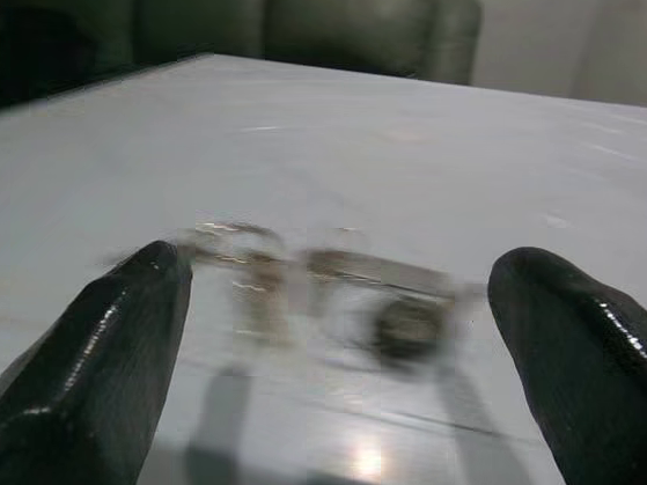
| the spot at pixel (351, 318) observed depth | 20.6 centimetres |
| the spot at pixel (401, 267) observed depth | 24.2 centimetres |
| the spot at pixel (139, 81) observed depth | 63.3 centimetres |
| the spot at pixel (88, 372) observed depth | 6.0 centimetres |
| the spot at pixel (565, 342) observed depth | 7.7 centimetres |
